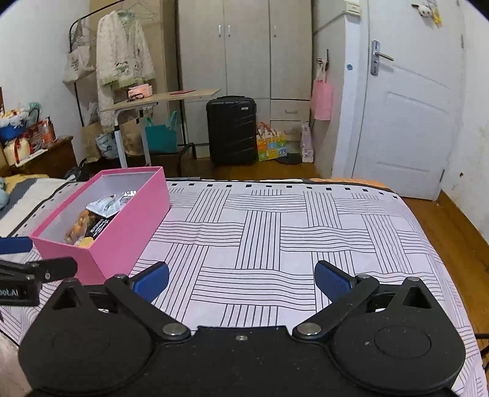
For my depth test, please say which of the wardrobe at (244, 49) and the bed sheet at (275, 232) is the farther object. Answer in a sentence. In terms of distance to the camera, between the wardrobe at (244, 49) and the bed sheet at (275, 232) the larger belongs to the wardrobe.
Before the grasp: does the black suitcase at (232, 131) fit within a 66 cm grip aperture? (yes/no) yes
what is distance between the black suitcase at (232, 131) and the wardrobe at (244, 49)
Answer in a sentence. The estimated distance from the wardrobe at (244, 49) to the black suitcase at (232, 131) is 69 cm.
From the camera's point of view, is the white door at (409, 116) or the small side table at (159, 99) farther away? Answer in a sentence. Of the small side table at (159, 99) and the white door at (409, 116), the one with the larger depth is the white door.
